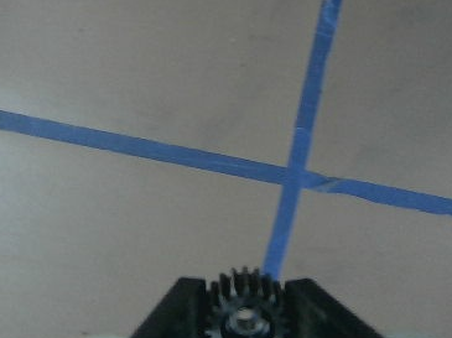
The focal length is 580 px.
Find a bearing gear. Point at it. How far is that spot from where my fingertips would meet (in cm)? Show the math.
Where the fingertips would meet: at (243, 303), depth: about 16.0 cm
Bearing gear: at (245, 322), depth: about 13.5 cm
Ahead = object depth - fingertip depth = 13.5 - 16.0 = -2.5 cm
Right of the fingertips: about -0.1 cm
Down from the fingertips: about -0.5 cm
Straight-line distance = sqrt(ahead^2 + right^2 + down^2) = sqrt((-2.5)^2 + (-0.1)^2 + (-0.5)^2) = 2.6 cm
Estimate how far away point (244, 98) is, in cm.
30.0
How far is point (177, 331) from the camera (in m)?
0.120
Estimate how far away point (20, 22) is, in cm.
29.1
